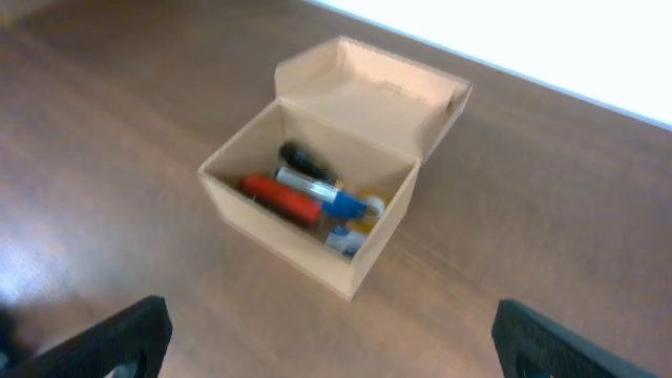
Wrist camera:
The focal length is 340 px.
Input: Is the tan flap lid beyond where the jaws end up after a 50 cm advance along their pointing direction? Reply YES or NO.
Output: NO.
Input: Does reaching the tan flap lid mean moving the hand left or right?
Output: Right.
